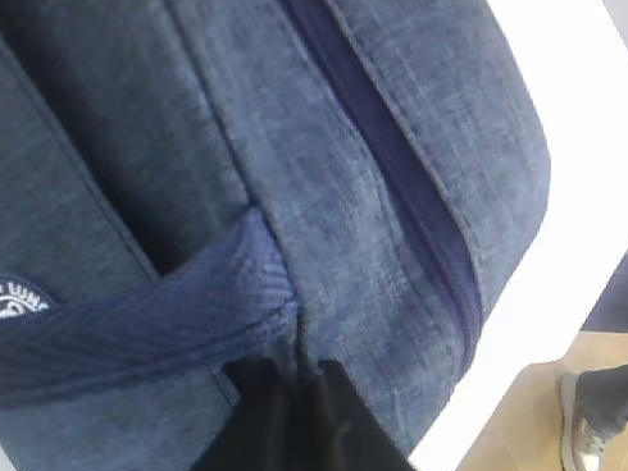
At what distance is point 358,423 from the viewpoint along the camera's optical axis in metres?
0.092

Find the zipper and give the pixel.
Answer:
(390, 174)

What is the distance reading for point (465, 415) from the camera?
0.389m

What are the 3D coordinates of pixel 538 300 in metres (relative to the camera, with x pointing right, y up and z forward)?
(0.165, -0.048, 0.472)

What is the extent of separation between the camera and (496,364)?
16.61 inches

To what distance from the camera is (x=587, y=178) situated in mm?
570

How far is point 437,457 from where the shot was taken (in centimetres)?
36.5

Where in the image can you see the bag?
(133,122)

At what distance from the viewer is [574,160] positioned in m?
0.565

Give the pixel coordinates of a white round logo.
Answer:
[9,297]

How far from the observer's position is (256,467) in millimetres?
81

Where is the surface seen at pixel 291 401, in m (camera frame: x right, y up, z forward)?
(-0.004, -0.027, 0.103)

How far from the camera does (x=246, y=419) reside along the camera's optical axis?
9.3 centimetres
